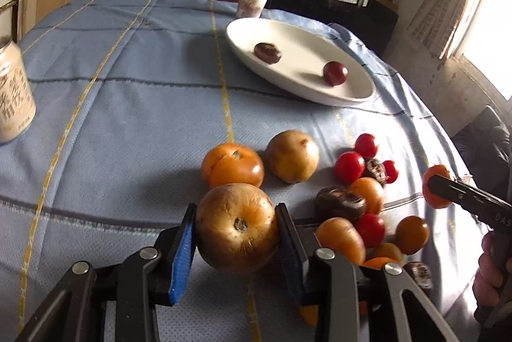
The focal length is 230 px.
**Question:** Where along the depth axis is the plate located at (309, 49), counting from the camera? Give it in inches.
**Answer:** About 16.5 in.

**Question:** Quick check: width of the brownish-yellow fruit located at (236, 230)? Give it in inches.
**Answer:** About 1.5 in.

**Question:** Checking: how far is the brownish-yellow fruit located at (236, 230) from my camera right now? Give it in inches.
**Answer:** About 3.9 in.

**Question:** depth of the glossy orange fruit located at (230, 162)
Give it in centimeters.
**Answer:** About 15.5 cm.

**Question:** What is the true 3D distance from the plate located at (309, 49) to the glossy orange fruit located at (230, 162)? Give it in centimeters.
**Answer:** About 37.2 cm.

